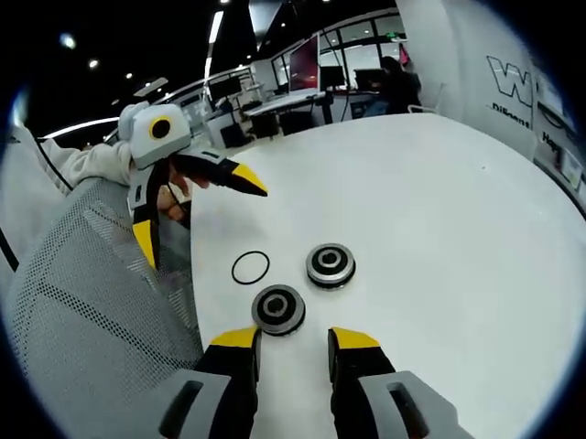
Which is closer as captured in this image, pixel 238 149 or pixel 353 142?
pixel 353 142

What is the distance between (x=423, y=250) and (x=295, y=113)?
2.49 meters

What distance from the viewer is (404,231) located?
0.631 feet

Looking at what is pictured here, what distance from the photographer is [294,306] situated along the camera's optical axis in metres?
0.14

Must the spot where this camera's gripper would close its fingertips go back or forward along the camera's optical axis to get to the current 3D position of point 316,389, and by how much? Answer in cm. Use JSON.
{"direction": "back", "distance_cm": 2.1}

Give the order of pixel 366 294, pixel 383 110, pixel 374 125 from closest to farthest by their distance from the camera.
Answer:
pixel 366 294, pixel 374 125, pixel 383 110

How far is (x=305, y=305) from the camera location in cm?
15.1

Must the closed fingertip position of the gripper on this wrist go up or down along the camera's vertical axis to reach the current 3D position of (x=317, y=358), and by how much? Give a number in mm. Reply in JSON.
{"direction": "down", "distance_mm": 31}

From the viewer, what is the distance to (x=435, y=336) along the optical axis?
108mm

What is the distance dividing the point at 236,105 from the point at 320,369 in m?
3.82

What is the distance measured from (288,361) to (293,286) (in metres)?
0.07

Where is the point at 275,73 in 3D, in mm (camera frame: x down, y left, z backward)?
(-3671, 464, -3314)

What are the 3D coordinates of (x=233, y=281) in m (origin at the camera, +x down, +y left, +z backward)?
(0.050, 0.065, -0.190)

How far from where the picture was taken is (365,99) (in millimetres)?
1539

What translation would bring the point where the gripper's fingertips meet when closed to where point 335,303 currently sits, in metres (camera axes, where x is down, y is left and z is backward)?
(-0.003, -0.030, -0.028)

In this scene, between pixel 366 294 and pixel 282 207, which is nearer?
pixel 366 294

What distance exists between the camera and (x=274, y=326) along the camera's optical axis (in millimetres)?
131

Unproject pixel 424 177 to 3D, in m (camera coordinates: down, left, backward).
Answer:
(-0.092, -0.215, -0.262)

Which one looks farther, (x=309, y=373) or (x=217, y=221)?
(x=217, y=221)

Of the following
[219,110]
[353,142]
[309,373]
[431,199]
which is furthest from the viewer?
[219,110]

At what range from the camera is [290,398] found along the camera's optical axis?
0.10 meters

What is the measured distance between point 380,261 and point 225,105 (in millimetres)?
3696

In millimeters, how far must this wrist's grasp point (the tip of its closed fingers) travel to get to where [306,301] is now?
35

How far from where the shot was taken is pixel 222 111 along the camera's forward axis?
280.7cm

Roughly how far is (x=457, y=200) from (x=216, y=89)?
3602 millimetres

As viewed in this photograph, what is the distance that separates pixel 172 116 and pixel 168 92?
509.8cm

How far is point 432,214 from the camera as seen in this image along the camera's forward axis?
20.1cm
